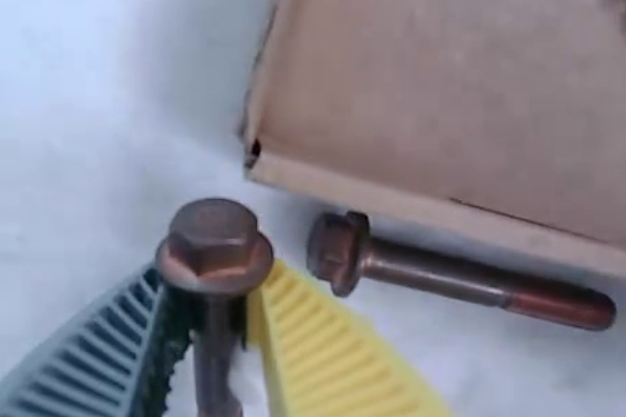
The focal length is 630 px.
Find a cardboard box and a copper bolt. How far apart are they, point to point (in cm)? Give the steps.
Cardboard box: at (459, 82), depth ≈ 15.0 cm
Copper bolt: at (346, 254), depth ≈ 14.2 cm
Gap across the image ≈ 4.9 cm
Depth gap = 15.0 - 14.2 = 0.8 cm
Total distance = sqrt(gap across the image^2 + depth gap^2) = sqrt(4.9^2 + 0.8^2) = 5.0 cm
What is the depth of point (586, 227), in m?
0.153
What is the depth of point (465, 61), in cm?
14.9
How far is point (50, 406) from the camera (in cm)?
8.5
